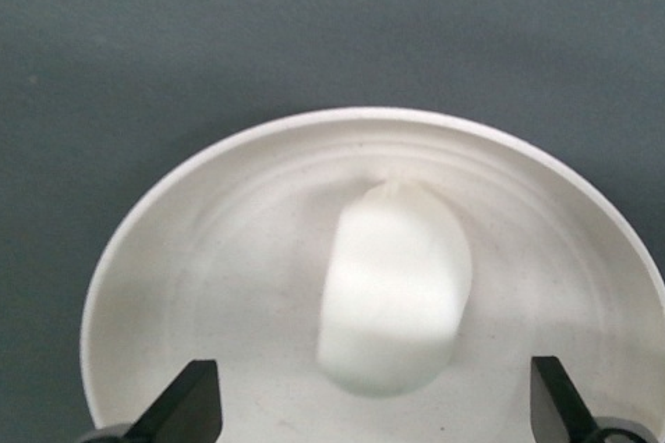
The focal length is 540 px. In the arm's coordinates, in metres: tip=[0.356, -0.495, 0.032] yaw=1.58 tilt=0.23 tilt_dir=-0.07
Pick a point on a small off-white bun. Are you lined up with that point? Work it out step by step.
Small off-white bun: pixel (393, 294)
Spot straight below the gripper: (383, 343)
Offset right in the picture ≈ 0.004 m
Offset up in the picture ≈ 0.019 m
Picture right, in the arm's axes = (cos(yaw), sin(yaw)) = (cos(1.58), sin(1.58)) = (-0.009, 1.000)
Picture up, in the arm's axes = (-sin(yaw), cos(yaw)) = (-1.000, -0.009)
Move = offset right × picture right + offset up × picture up = 0.004 × (-0.009, 1.000) + 0.019 × (-1.000, -0.009) = (-0.019, 0.004) m
Target = tip + move = (0.356, -0.495) + (-0.019, 0.004) = (0.337, -0.491) m
Distance to move = √((-0.019)² + 0.004²) = 0.019 m
Lined up (within 0.02 m)? 0.019 < 0.02, so yes
